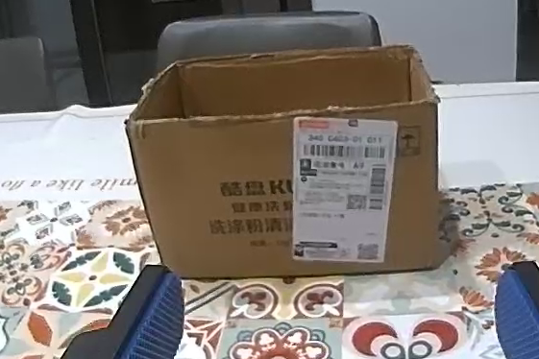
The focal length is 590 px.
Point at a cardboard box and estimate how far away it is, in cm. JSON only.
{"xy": [219, 132], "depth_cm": 41.9}
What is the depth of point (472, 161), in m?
0.642
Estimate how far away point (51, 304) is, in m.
0.449
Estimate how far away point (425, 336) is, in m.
0.402
